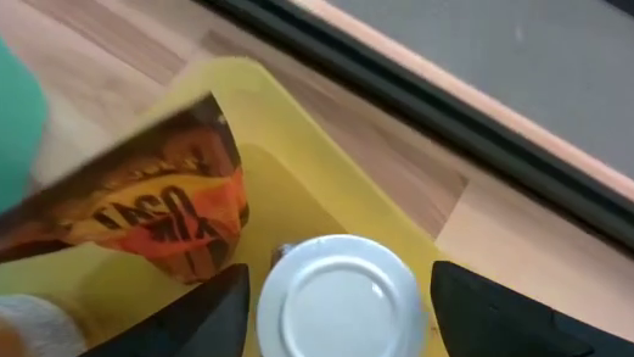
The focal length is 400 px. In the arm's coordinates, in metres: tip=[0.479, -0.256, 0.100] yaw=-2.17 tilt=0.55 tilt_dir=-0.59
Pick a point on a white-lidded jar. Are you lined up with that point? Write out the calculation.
White-lidded jar: pixel (341, 319)
Spot straight below the gripper: (351, 284)
Offset right in the image: about -0.003 m
Offset up in the image: about -0.009 m
Image right, in the arm's axes = (cos(yaw), sin(yaw)) = (cos(-2.17), sin(-2.17)) = (-0.564, -0.826)
Image up, in the arm's axes = (-sin(yaw), cos(yaw)) = (0.826, -0.564)
Move = offset right * image right + offset up * image up = -0.003 * (-0.564, -0.826) + (-0.009) * (0.826, -0.564) = (-0.006, 0.008) m
Goal = tip + move = (0.479, -0.256) + (-0.006, 0.008) = (0.473, -0.248) m
Length of the move = sqrt((-0.006)^2 + 0.008^2) = 0.010 m
Lined up (within 0.02 m)? 0.010 < 0.02, so yes
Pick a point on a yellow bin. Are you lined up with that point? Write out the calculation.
Yellow bin: pixel (290, 171)
Spot straight below the gripper: (351, 284)
Offset right in the image: about -0.024 m
Offset up in the image: about 0.064 m
Image right, in the arm's axes = (cos(yaw), sin(yaw)) = (cos(-2.17), sin(-2.17)) = (-0.564, -0.826)
Image up, in the arm's axes = (-sin(yaw), cos(yaw)) = (0.826, -0.564)
Move = offset right * image right + offset up * image up = -0.024 * (-0.564, -0.826) + 0.064 * (0.826, -0.564) = (0.066, -0.016) m
Goal = tip + move = (0.479, -0.256) + (0.066, -0.016) = (0.545, -0.272) m
Length of the move = sqrt(0.066^2 + (-0.016)^2) = 0.068 m
Lined up (within 0.02 m)? 0.068 >= 0.02, so no
